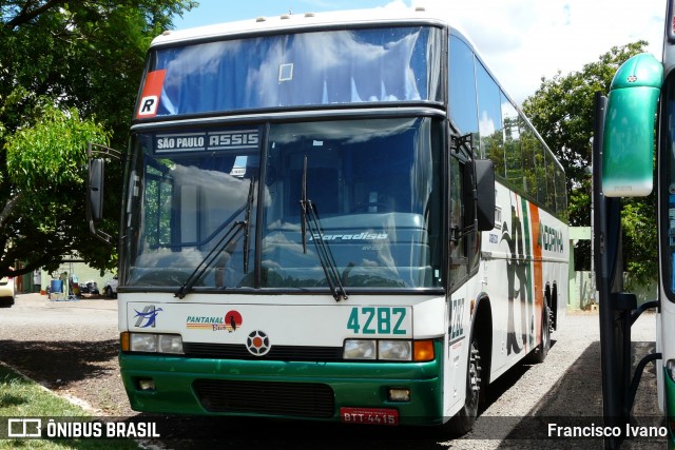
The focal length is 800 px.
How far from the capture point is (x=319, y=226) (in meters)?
6.00

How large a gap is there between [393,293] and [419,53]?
1948 mm

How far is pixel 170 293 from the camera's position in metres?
6.27

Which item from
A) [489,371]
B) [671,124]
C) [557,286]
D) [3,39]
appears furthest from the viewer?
[557,286]

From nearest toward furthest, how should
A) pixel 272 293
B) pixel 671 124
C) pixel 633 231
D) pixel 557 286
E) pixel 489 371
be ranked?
pixel 671 124 → pixel 272 293 → pixel 489 371 → pixel 557 286 → pixel 633 231

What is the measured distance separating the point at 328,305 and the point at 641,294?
93.0ft

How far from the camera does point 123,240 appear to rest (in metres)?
6.59

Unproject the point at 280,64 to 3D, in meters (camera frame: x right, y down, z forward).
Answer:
(-0.47, -1.32, 6.60)

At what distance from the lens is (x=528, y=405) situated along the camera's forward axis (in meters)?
9.37

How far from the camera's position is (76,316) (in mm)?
27312

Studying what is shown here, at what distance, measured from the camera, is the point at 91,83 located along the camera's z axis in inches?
462

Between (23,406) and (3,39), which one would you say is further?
(3,39)

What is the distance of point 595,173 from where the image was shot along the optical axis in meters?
4.49

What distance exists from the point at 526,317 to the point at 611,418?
20.4ft

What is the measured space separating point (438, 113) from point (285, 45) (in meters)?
1.46

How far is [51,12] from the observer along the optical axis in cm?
1127

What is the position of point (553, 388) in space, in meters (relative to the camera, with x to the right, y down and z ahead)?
(2.87, 2.18, 10.70)

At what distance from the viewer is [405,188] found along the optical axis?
5.99 meters

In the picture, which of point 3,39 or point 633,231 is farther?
point 633,231

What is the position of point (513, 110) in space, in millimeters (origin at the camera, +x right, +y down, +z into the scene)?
(2359, -1544, 10781)

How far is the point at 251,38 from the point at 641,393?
6718 mm

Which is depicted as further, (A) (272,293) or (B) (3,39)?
(B) (3,39)

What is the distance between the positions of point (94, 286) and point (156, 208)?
142ft
